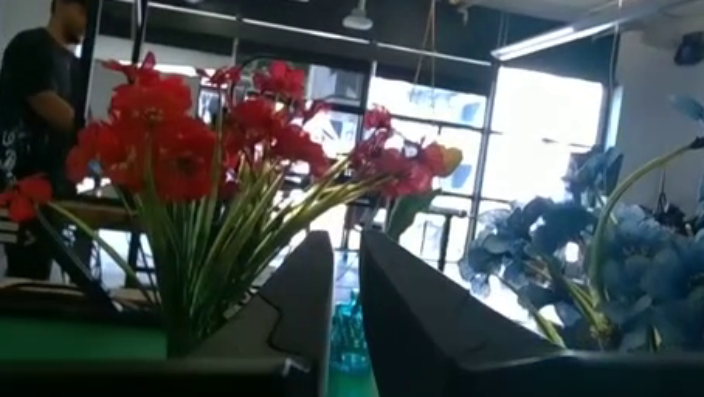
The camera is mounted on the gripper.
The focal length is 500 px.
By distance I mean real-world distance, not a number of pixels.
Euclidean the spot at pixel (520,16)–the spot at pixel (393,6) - 1.31 m
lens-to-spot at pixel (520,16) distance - 5.15 m
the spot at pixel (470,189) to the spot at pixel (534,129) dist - 0.89 m
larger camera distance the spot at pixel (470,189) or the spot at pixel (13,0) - the spot at pixel (470,189)
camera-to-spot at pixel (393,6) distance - 4.90 m
